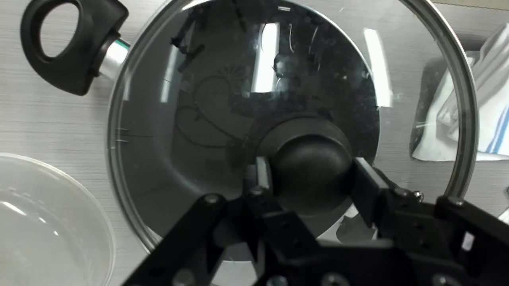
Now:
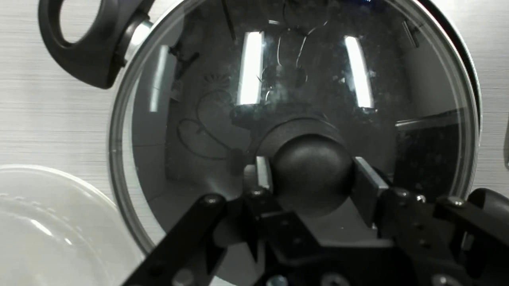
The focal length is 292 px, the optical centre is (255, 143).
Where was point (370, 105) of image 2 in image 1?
hidden
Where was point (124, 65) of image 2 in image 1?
[98, 75]
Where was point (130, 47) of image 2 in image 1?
[104, 61]
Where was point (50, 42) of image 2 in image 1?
[31, 56]
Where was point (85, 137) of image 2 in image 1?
[55, 127]
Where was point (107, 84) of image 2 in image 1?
[83, 92]
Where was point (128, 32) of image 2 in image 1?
[102, 49]
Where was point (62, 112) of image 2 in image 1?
[31, 104]
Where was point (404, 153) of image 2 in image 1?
hidden
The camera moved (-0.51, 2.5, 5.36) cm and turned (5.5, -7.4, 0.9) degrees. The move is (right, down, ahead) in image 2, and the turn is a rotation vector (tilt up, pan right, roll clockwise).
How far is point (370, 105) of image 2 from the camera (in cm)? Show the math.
Same point in image 1: hidden, so can't triangulate
Estimated depth: about 19.3 cm
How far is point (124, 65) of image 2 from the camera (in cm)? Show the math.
Same point in image 1: (98, 75)
Lens distortion: small
Corrected for the turn = (98, 75) rotated by (-5.5, 7.4, -0.9) degrees = (145, 109)
Disparity in y = 109 - 65 = 44 px
Pixels from centre = 109 - 143 = -34 px
Depth = (focal length * move down - pixels from centre * move ahead) / disparity = (292 * 2.5 - (-34) * 5.36) / 44 = (730 - (-182.24)) / 44 = 912.24 / 44 = 20.7 cm
